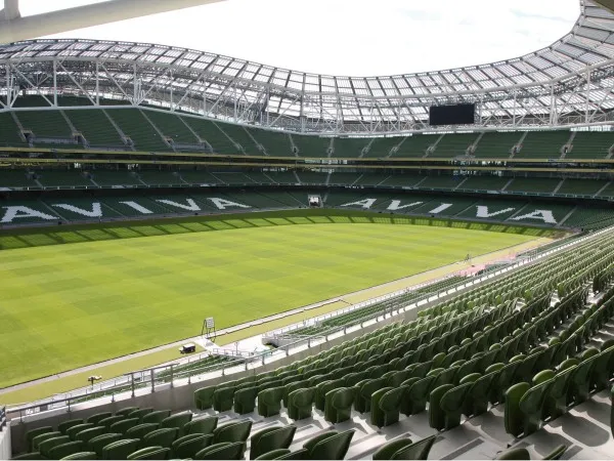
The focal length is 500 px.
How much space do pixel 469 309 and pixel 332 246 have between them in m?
26.6

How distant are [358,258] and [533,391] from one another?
30.5m

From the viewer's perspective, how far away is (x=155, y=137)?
201 feet

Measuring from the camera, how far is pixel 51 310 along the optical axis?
2248 centimetres

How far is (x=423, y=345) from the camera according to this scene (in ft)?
31.8

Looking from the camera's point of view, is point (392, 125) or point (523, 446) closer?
point (523, 446)

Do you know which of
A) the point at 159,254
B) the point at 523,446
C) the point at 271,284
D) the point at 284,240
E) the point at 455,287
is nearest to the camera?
the point at 523,446

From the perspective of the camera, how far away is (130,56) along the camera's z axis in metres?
55.0

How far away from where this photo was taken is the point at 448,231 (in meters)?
50.2

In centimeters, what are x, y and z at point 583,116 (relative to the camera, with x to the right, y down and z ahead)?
(3306, -1363, 5934)

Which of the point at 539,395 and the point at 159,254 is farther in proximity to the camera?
the point at 159,254

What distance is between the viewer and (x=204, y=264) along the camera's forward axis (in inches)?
1292

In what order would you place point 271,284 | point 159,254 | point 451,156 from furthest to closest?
point 451,156, point 159,254, point 271,284

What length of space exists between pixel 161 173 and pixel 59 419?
54.8 metres

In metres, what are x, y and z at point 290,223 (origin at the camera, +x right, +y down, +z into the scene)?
(-1.87, -0.74, 54.94)

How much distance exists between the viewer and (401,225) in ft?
178

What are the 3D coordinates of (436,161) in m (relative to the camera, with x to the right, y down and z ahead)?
(17.57, -9.38, 67.44)

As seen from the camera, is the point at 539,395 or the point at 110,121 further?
the point at 110,121

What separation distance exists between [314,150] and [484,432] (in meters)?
70.7

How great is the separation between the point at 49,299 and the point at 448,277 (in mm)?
21195

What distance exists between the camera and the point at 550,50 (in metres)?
50.1

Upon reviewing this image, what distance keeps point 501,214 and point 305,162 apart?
29.3m

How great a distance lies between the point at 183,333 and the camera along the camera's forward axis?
20078mm
